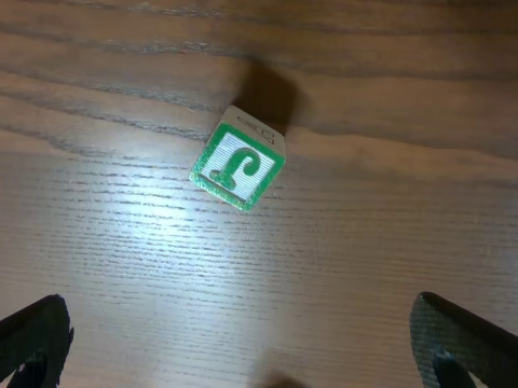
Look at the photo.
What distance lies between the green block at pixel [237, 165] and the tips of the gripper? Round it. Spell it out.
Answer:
six centimetres
